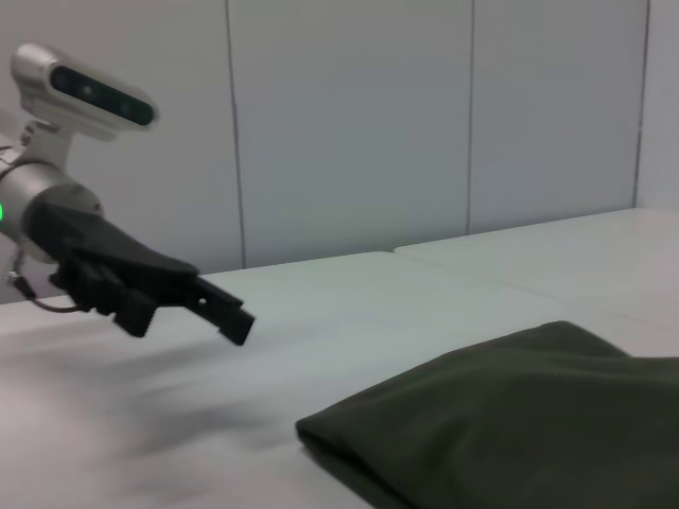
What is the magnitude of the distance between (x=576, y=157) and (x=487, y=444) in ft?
3.079

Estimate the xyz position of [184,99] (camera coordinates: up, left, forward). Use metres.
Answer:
(0.212, 0.218, 0.871)

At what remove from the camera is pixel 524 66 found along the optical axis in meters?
1.106

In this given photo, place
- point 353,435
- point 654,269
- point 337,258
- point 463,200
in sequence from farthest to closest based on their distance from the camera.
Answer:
1. point 463,200
2. point 337,258
3. point 654,269
4. point 353,435

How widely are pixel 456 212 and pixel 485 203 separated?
0.201ft

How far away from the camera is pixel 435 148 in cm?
106.1

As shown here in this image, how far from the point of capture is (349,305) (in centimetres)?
70.9

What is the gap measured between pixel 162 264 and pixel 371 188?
2.038 feet

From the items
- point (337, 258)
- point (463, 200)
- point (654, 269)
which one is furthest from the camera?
point (463, 200)

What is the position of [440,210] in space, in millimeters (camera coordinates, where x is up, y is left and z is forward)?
(77, -161, 1089)

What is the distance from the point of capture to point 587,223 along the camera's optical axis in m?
1.154

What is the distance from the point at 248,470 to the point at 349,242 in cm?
66.4

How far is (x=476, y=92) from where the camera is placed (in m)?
1.075

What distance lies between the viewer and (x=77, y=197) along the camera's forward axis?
0.500 meters

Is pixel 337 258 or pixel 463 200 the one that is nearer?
pixel 337 258

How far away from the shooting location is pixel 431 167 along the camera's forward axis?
1.064m

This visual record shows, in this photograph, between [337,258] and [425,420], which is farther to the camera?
[337,258]

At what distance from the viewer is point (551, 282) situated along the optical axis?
77.6 cm

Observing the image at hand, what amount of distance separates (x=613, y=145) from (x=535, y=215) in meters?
0.215

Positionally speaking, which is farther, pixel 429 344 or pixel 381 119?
pixel 381 119

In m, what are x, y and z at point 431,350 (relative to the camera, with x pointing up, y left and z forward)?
(-0.083, -0.075, 0.565)

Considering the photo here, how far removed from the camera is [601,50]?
1.173 meters

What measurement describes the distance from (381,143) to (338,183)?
0.314ft
